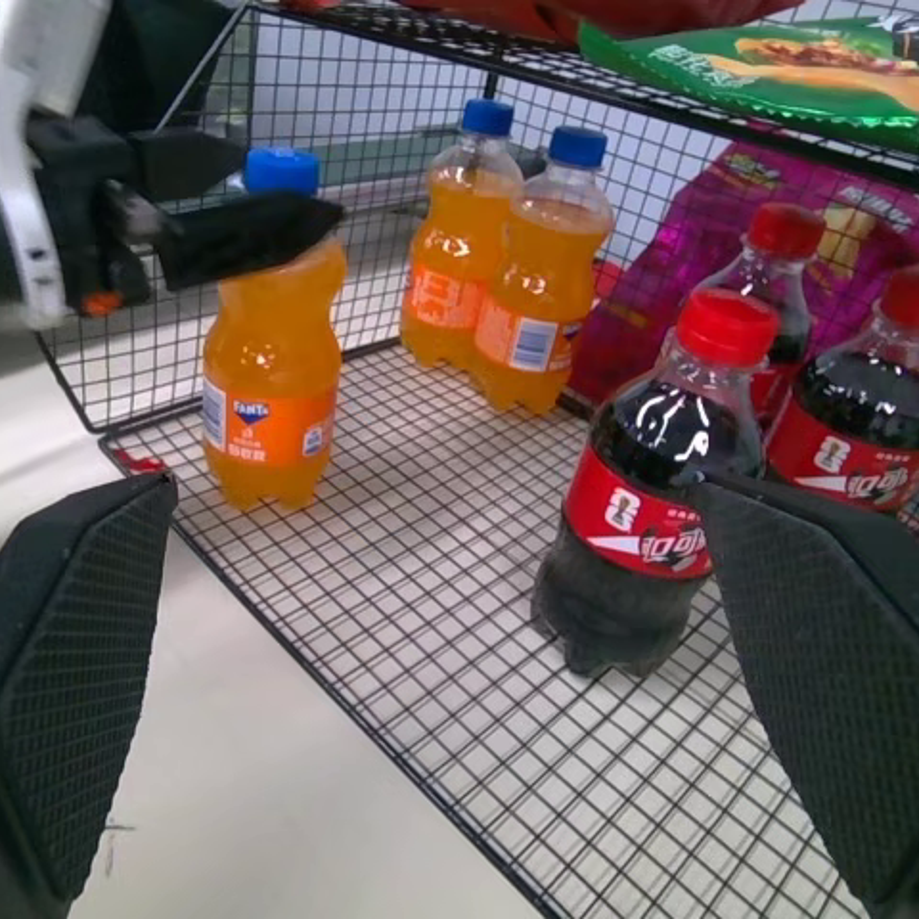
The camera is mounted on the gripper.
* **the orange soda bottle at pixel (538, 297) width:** 0.052 meters.
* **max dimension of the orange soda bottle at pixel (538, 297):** 0.164 meters.
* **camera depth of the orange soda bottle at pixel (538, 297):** 0.428 meters.
